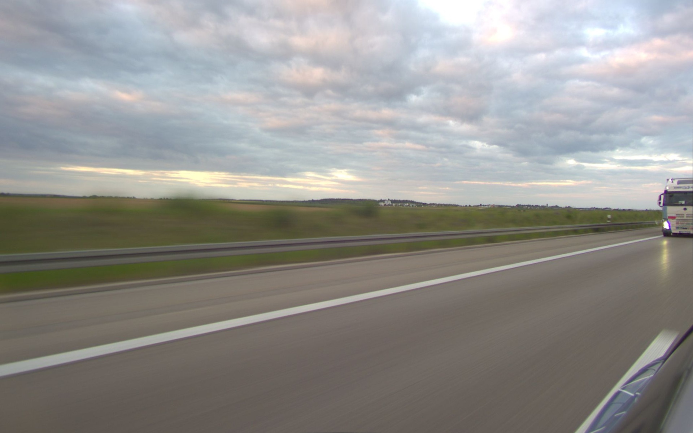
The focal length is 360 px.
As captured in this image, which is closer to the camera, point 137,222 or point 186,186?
point 137,222

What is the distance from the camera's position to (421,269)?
9.25m

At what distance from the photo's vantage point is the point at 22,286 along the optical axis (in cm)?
639

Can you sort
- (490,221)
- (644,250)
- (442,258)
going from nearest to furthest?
(442,258), (644,250), (490,221)

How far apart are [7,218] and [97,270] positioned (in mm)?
3270

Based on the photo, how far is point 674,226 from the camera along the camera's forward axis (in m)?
24.0

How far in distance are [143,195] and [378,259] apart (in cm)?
783

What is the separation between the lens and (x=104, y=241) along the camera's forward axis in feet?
29.8

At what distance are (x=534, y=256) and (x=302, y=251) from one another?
312 inches

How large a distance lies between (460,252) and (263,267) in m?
7.64

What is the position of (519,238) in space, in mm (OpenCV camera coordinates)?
(9317, 1333, 18775)

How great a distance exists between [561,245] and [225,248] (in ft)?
48.4

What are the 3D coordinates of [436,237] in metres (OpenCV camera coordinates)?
(3.55, 0.92, 13.50)

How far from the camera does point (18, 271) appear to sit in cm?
600

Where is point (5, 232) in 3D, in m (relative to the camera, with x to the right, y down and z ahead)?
(-7.67, 0.45, 8.18)

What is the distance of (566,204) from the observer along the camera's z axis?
32.6 m

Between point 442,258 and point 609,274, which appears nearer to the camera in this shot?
point 609,274

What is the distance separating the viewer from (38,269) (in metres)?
6.14

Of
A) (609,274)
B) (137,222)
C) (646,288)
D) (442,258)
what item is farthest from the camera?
(442,258)

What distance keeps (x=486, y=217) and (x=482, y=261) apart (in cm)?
1208

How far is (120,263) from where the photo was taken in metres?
6.92

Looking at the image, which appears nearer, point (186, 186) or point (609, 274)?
point (609, 274)

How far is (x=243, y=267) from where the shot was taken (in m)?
8.66
